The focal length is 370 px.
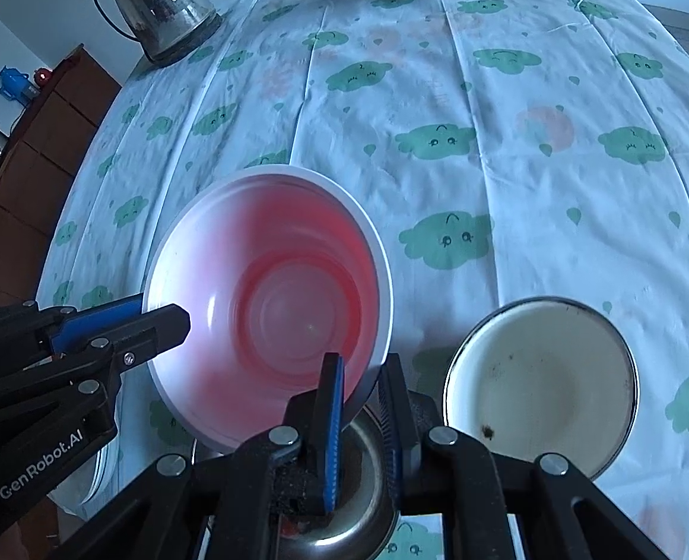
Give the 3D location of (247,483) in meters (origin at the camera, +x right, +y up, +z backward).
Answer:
(-0.020, -0.041, -0.064)

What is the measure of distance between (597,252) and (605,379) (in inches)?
3.73

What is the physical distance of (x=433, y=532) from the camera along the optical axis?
7.19 inches

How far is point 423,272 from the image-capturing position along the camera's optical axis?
245mm

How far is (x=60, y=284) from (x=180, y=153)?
0.867 ft

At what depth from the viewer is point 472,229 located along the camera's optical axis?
0.799 ft

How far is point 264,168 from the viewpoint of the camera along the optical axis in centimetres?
14.6

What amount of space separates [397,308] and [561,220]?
5.25 inches

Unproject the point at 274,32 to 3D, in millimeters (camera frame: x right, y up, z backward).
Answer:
(-107, 365, -443)

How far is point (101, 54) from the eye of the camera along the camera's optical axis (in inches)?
66.44

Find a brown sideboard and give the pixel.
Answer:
(38,146)

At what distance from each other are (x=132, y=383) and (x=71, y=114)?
2.279m

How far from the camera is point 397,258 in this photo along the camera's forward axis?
256mm

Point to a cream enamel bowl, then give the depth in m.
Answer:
[540, 390], 0.193 m

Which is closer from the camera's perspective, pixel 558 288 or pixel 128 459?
pixel 558 288

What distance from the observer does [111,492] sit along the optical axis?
0.867 feet

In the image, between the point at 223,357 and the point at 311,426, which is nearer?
the point at 311,426

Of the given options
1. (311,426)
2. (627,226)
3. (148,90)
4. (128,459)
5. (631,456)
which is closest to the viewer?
(311,426)

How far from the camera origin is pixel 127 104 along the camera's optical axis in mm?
547
